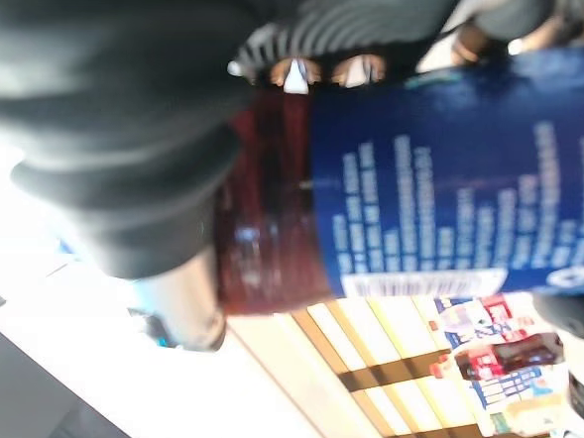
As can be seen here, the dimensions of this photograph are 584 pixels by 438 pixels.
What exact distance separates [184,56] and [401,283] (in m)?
0.067

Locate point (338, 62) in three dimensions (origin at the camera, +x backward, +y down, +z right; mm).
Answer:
(-82, -39, 12)

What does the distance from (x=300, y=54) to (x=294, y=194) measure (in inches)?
1.31

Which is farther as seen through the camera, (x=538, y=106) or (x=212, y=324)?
(x=212, y=324)

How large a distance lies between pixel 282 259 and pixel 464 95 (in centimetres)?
5.4

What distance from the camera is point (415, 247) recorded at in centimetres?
7.2

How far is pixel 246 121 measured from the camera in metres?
0.079

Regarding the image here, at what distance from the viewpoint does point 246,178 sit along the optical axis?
7.7 cm

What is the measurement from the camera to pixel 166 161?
0.173 feet

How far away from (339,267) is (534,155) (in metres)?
0.045

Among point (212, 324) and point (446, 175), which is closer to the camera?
point (446, 175)

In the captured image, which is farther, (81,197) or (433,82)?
(433,82)

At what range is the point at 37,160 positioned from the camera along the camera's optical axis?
51 millimetres

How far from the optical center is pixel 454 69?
0.257 feet

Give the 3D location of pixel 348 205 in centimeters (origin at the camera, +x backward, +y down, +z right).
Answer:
(-7.1, -0.3, 1.3)

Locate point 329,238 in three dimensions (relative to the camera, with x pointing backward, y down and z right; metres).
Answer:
(-0.073, 0.005, 0.009)

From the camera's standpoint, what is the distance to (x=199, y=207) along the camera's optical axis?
0.064 m

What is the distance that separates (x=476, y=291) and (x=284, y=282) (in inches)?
1.90

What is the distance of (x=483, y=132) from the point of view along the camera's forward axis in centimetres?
6.6

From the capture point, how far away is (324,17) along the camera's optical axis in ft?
0.206

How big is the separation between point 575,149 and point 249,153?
2.66 inches
